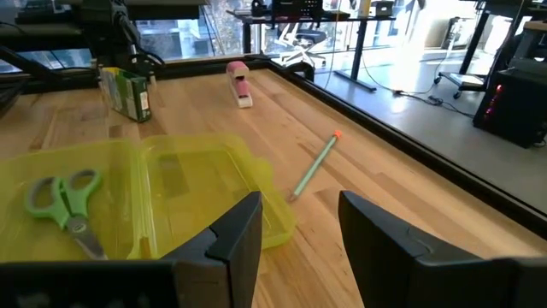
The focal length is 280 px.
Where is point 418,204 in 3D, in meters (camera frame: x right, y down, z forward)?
(0.173, 0.061, 0.339)

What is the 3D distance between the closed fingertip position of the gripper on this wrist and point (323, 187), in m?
0.26

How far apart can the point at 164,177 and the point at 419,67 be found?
465.2 cm

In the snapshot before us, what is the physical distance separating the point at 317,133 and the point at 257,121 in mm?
113

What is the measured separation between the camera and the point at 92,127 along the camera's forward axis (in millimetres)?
472

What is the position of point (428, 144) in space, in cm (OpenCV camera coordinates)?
(127.0, -8.7, 232.4)

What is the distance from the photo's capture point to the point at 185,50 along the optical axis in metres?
3.30

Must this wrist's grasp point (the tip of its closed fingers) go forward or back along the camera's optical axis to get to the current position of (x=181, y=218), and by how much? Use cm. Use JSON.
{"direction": "forward", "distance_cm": 19.3}

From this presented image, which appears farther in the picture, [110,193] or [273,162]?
[273,162]

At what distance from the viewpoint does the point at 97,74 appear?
0.64 m

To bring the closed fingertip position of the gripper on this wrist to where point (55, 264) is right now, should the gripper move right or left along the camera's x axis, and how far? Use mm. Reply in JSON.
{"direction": "left", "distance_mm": 39}

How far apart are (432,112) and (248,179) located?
3.06m

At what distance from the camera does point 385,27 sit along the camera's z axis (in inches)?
162.74

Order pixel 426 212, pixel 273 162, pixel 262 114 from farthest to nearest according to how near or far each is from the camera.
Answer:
pixel 262 114
pixel 273 162
pixel 426 212

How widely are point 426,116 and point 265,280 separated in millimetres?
3015

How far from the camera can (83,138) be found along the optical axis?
43.7 centimetres

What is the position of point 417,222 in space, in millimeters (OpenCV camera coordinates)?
(158, 77, 312)

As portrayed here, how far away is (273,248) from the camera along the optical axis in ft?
0.90

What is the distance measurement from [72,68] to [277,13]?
2.07 meters

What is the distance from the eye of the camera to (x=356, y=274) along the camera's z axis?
8.8cm

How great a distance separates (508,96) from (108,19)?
3007 mm

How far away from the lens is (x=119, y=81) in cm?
47.8

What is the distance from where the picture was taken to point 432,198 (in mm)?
348

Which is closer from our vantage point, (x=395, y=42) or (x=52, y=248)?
(x=52, y=248)

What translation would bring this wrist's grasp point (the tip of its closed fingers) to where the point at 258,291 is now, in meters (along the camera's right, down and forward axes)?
(-0.027, 0.098, 0.126)

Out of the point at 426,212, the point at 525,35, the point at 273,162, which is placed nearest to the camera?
the point at 426,212

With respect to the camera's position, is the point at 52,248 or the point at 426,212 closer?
the point at 52,248
